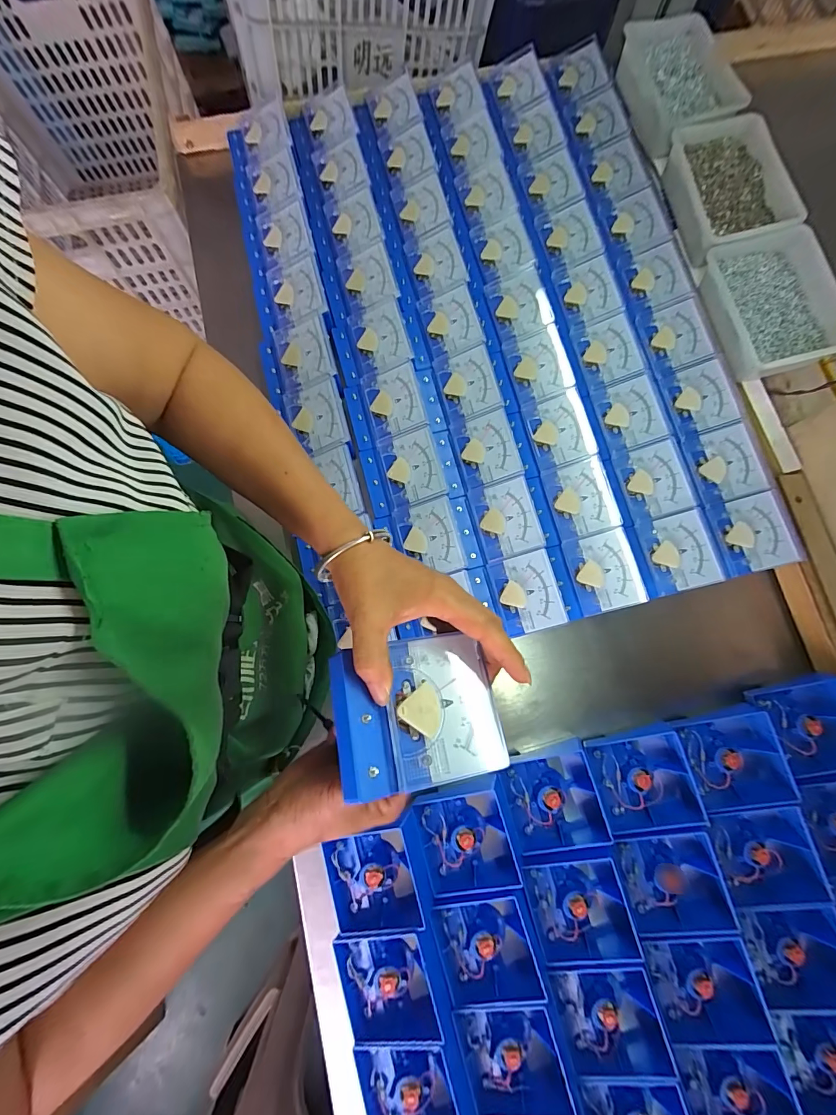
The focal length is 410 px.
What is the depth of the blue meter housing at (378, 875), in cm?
41.3
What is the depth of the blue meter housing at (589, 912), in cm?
41.7
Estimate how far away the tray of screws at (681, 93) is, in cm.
57.1
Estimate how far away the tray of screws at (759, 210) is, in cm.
54.0
